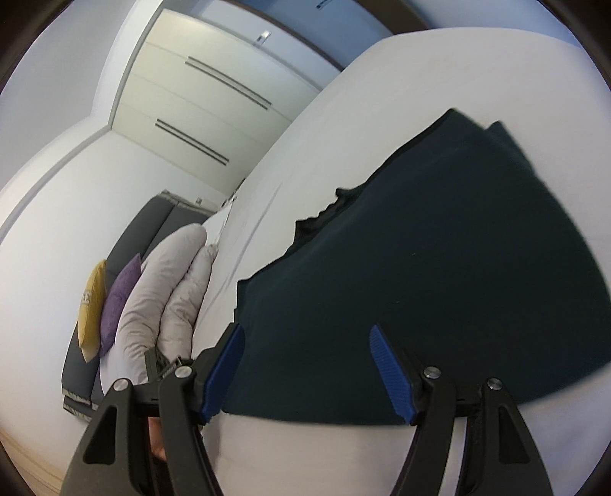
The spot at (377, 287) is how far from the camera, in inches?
about 7.7 in
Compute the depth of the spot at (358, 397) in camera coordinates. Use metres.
about 0.160 m
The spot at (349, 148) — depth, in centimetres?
about 41.7 cm
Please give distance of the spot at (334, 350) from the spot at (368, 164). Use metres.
about 0.274 m
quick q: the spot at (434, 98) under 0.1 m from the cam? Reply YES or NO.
NO
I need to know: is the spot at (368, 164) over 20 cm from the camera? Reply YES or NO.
YES
